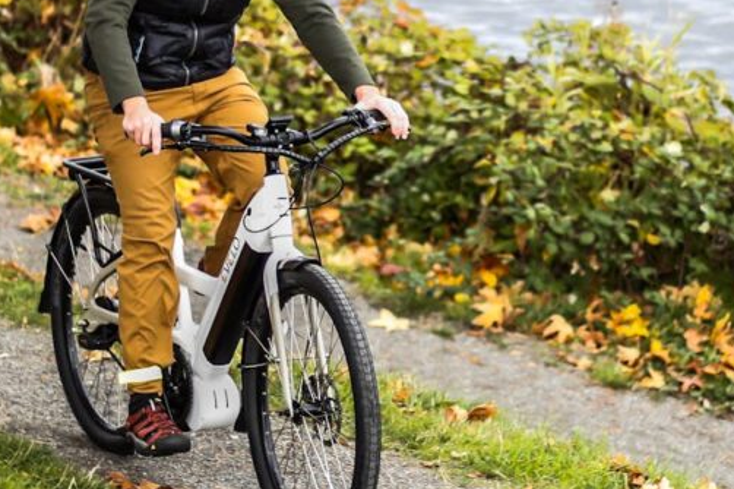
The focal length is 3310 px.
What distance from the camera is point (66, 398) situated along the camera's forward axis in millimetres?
13378

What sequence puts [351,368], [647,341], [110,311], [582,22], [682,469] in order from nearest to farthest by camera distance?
[351,368], [110,311], [682,469], [647,341], [582,22]

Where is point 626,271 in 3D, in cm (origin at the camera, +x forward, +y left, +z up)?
(1957, -154, -16)

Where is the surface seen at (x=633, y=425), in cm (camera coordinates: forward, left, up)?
(1633, -132, -89)

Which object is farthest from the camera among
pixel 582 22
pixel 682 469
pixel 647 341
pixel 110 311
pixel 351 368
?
pixel 582 22

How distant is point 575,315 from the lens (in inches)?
754

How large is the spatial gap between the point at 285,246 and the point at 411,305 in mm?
8216

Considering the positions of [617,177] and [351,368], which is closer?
[351,368]

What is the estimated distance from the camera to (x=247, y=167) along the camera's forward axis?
1107 centimetres

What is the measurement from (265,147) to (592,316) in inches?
347

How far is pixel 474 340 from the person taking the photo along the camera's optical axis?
18.2 meters

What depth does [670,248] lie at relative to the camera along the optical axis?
19.8 m

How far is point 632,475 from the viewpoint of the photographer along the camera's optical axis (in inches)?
514

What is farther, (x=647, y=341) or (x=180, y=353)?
(x=647, y=341)

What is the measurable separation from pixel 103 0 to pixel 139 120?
53cm

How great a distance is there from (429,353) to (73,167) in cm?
565

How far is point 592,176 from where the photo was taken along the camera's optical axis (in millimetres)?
20070

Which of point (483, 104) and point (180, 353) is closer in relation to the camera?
point (180, 353)

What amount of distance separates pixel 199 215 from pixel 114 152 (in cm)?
978

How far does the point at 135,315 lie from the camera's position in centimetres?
1130

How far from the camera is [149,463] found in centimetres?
1240

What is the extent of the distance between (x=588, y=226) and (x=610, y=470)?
261 inches

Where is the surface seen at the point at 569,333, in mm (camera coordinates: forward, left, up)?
(18429, -1129, -494)
